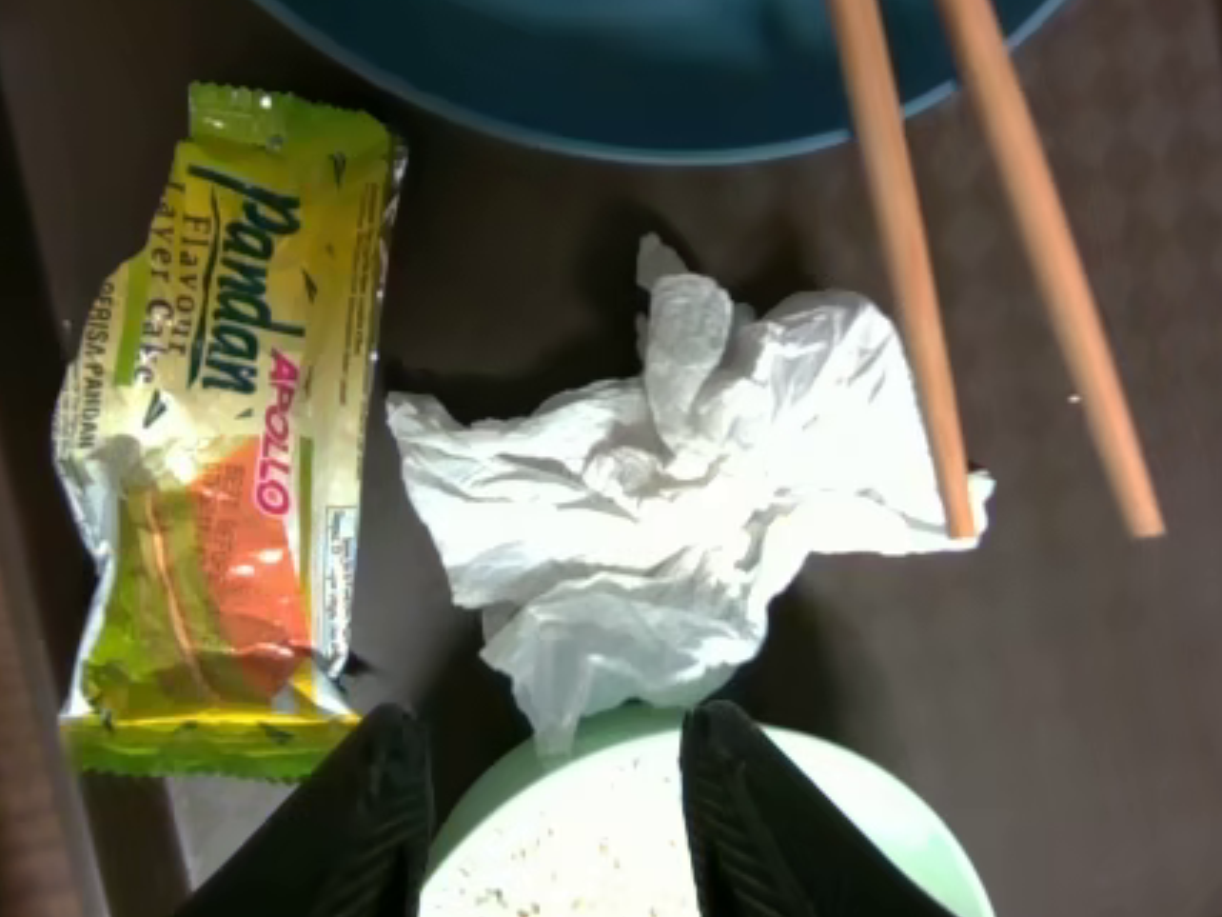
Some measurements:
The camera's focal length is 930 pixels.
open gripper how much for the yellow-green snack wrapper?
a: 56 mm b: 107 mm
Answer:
a: 56 mm
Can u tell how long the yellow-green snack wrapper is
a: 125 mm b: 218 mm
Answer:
a: 125 mm
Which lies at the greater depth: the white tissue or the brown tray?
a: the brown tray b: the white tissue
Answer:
a: the brown tray
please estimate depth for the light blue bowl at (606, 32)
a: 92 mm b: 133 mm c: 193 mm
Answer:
c: 193 mm
